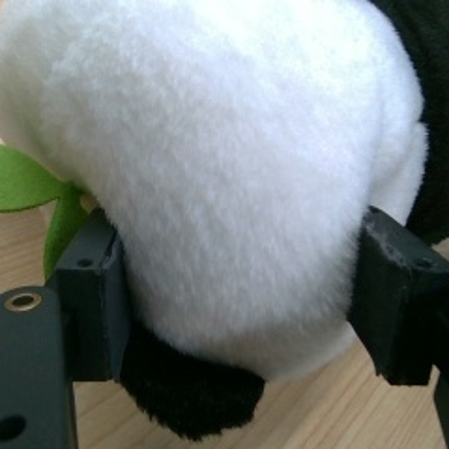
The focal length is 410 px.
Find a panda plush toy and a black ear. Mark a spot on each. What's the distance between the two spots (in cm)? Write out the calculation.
Panda plush toy: pixel (244, 116), depth ≈ 7.5 cm
Black ear: pixel (197, 395), depth ≈ 8.3 cm
Offset in the image plane ≈ 5.6 cm
Depth offset = 8.3 - 7.5 = 0.8 cm
Total distance = sqrt(offset in the image plane^2 + depth offset^2) = sqrt(5.6^2 + 0.8^2) = 5.7 cm
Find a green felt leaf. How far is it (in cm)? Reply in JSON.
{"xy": [23, 189], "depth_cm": 10.5}
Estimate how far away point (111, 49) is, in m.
0.077
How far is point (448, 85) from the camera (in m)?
0.109
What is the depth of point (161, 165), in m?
0.078
